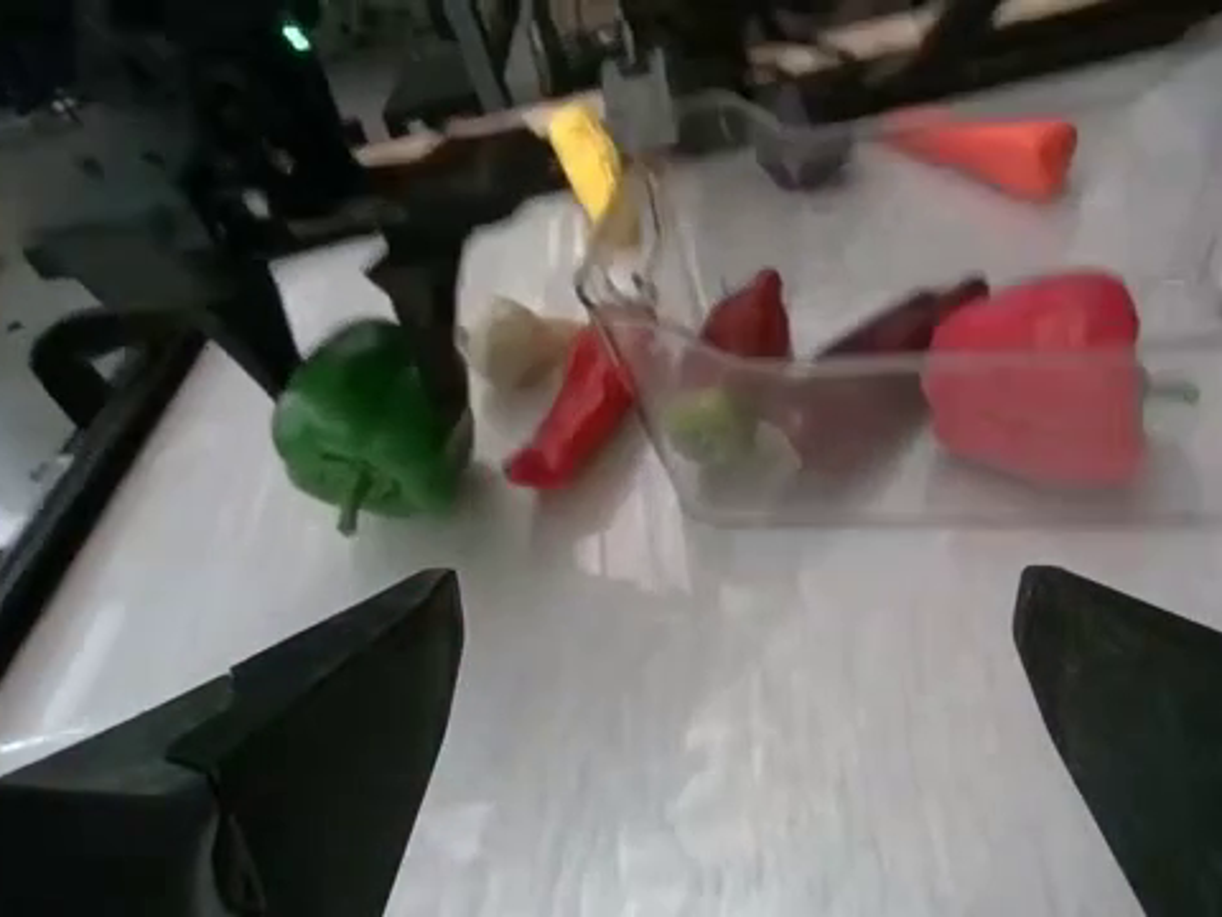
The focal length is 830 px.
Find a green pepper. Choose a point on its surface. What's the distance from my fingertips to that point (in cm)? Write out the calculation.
Where the fingertips would meet: pixel (738, 611), depth: about 11.0 cm
Green pepper: pixel (367, 431), depth: about 31.2 cm
Forward = object depth - fingertip depth = 31.2 - 11.0 = 20.2 cm
Right of the fingertips: about -12.1 cm
Down from the fingertips: about -3.2 cm
Distance = sqrt(forward^2 + right^2 + down^2) = sqrt(20.2^2 + (-12.1)^2 + (-3.2)^2) = 23.8 cm
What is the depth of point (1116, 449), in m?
0.272
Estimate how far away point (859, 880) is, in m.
0.227
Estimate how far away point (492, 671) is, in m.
0.306
